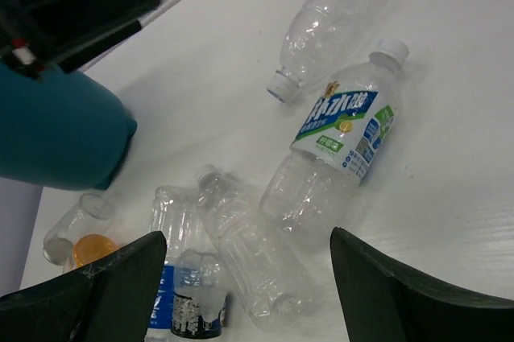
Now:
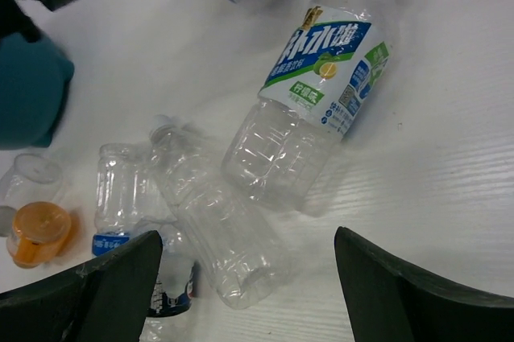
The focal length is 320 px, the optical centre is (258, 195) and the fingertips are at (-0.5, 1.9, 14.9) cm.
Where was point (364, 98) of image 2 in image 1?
[376, 149]
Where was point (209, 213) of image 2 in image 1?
[246, 246]
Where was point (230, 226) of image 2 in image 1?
[264, 257]
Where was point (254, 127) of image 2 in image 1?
[288, 171]
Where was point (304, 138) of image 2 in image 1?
[329, 179]
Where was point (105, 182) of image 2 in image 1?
[157, 217]
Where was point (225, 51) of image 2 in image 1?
[264, 115]
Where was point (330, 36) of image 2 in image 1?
[346, 102]
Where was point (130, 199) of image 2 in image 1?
[177, 234]
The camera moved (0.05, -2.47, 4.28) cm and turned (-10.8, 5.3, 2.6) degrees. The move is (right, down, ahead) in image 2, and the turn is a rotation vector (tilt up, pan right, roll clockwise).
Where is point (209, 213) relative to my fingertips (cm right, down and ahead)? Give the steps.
In image 1: (246, 246)
Lens distortion: small
Without the rotation = (246, 246) rotated by (10.8, -5.3, -2.6) degrees = (217, 187)
Disparity in y = 187 - 213 = -26 px
Pixels from centre = 187 - 195 = -8 px
Depth = (focal length × move down - pixels from centre × move ahead) / disparity = (320 × (-2.47) - (-8) × 4.28) / (-26) = (-790.4 - (-34.24)) / (-26) = -756.16 / (-26) = 29.1 cm
Right of the camera = (x - centre x) × depth / focal length = (209 - 258) × 29.1 / 320 = -4.5 cm
Down from the camera = (y - centre y) × depth / focal length = (213 - 195) × 29.1 / 320 = 1.6 cm
From the fingertips = (right, down, depth) - fingertips = (-4.5, 1.6, 29.1) - (-0.5, 1.9, 14.9) = (-4.0, -0.3, 14.2) cm
Between the fingers? no
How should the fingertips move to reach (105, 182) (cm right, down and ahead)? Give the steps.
In image 1: (157, 217)
Lens distortion: small
Without the rotation = (157, 217) rotated by (10.8, -5.3, -2.6) degrees = (123, 162)
Disparity in y = 162 - 182 = -20 px
Pixels from centre = 162 - 195 = -33 px
Depth = (focal length × move down - pixels from centre × move ahead) / disparity = (320 × (-2.47) - (-33) × 4.28) / (-20) = (-790.4 - (-141.24)) / (-20) = -649.16 / (-20) = 32.5 cm
Right of the camera ≈ -15.7 cm
Down from the camera ≈ -1.4 cm
From the fingertips = (right, down, depth) - fingertips = (-15.7, -1.4, 32.5) - (-0.5, 1.9, 14.9) = (-15.2, -3.3, 17.6) cm
Between the fingers? no
